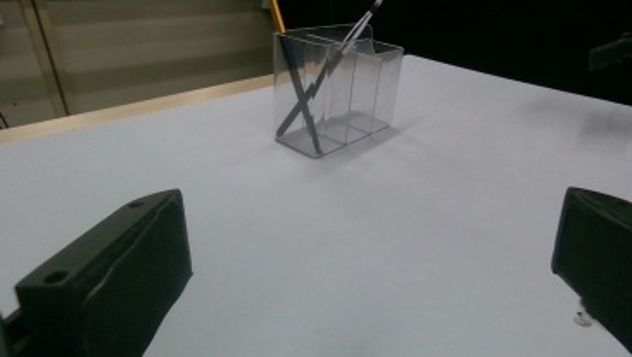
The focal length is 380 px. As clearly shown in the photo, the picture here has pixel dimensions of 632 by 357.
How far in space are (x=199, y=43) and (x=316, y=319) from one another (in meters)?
1.670

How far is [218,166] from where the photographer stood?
0.318 metres

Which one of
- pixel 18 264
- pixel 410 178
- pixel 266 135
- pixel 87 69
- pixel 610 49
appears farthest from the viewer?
pixel 87 69

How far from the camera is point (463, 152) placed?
373 mm

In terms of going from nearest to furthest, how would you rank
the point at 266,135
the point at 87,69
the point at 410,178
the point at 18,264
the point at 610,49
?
the point at 18,264 → the point at 410,178 → the point at 266,135 → the point at 610,49 → the point at 87,69

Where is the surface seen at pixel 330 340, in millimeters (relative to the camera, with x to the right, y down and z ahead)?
(7, 79, 182)

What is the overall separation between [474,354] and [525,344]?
3.0 cm

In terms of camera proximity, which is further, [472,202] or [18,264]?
[472,202]

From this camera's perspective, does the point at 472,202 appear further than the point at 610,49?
No

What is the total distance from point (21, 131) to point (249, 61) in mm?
1575

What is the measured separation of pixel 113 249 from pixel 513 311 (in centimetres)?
20.8

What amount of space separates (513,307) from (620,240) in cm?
15.5

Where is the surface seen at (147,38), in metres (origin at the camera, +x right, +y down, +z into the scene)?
(-0.647, -0.540, 1.468)

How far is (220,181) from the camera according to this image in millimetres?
298

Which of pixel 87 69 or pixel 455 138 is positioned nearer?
pixel 455 138

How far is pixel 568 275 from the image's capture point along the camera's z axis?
0.085m

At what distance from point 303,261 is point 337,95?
15.6 centimetres

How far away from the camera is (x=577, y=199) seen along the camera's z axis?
83 millimetres

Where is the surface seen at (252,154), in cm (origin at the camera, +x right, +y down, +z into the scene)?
(-5.6, -2.2, 34.0)

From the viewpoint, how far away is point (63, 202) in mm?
263

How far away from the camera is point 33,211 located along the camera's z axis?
254 millimetres

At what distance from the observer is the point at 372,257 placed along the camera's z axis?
234 millimetres

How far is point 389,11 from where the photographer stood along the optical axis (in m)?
1.420
